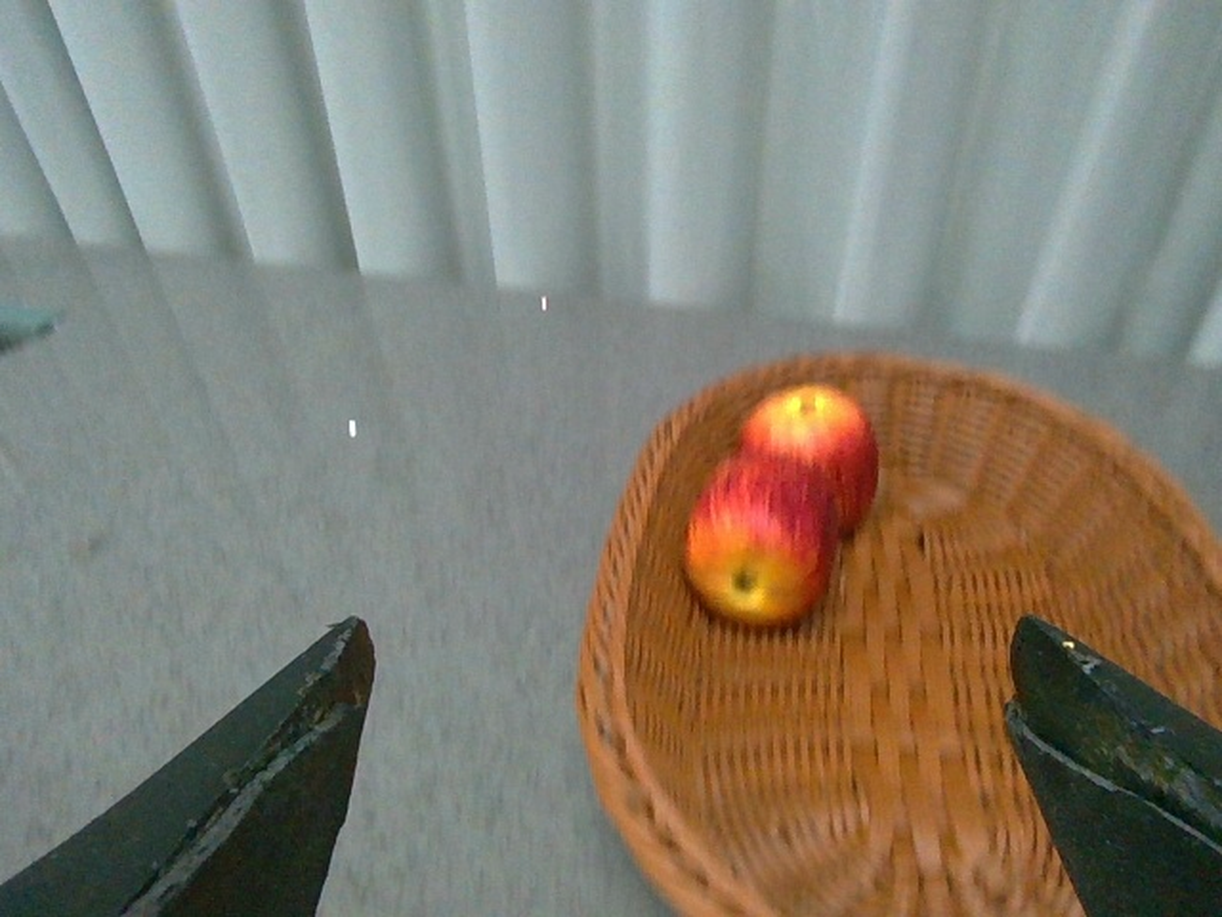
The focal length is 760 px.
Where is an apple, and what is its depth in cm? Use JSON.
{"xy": [760, 524], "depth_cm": 30.2}
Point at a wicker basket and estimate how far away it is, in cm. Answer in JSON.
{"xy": [821, 765], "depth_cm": 28.0}
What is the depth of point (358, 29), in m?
0.616
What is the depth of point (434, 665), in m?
0.344
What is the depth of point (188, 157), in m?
0.712
